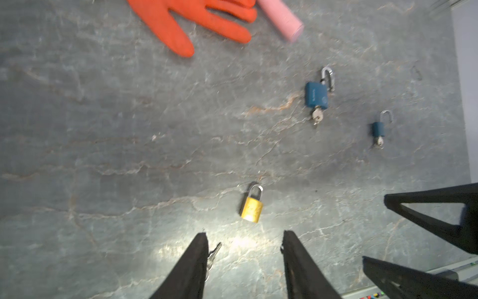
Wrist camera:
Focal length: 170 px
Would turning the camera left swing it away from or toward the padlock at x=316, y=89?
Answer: away from
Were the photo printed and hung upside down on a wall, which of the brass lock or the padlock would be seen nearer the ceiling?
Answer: the brass lock
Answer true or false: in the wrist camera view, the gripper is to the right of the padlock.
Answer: false
